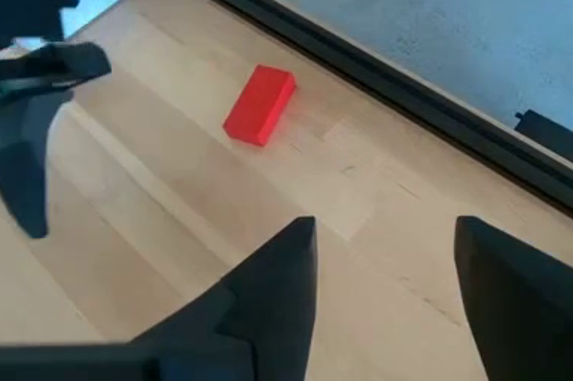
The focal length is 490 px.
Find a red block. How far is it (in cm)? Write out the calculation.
Location: (262, 104)
Endpoints: (240, 94), (281, 116)
Span in pixels = √((281 − 240)² + (116 − 94)²) = 47 px
True span ≈ 3.6 cm
Depth = focal length × true span ÷ span in pixels = 490 × 3.6 ÷ 47 = 37.5 cm
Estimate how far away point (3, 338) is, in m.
0.303
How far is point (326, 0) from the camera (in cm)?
160.4
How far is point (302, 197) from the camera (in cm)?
33.5
